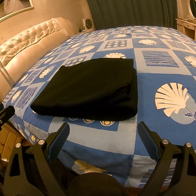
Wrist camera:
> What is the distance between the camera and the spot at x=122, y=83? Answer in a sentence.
From where the picture was taken, the spot at x=122, y=83 is about 7.0 inches away.
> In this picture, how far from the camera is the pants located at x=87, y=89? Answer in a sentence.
The distance from the camera to the pants located at x=87, y=89 comes out to 8.5 inches.
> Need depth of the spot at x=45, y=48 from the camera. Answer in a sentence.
Looking through the camera, the spot at x=45, y=48 is about 39.8 inches away.
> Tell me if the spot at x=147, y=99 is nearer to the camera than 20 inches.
yes
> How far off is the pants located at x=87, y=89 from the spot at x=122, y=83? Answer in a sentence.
The straight-line distance between the spot at x=122, y=83 and the pants located at x=87, y=89 is 3.3 inches.
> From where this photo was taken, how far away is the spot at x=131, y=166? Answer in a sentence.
As far as I can tell, the spot at x=131, y=166 is 5.2 inches from the camera.
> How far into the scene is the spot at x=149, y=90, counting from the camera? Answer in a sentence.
The distance from the camera to the spot at x=149, y=90 comes out to 8.6 inches.
